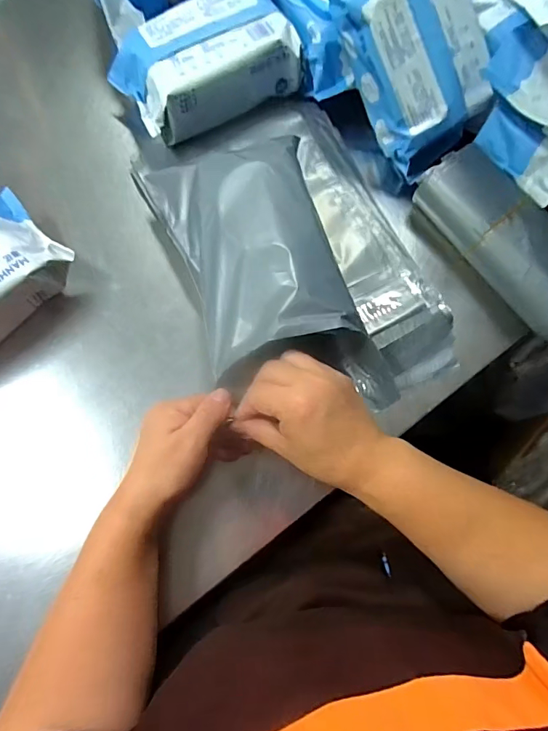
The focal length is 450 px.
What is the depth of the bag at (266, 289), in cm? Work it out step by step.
Opposite edges: (259, 140), (372, 408)
True size: about 26.1 cm
Size in the image = sqrt((372 - 259)^2 + (408 - 140)^2) = 291 px
Depth = focal length * true size / size in the image = 450 * 26.1 / 291 = 40.4 cm
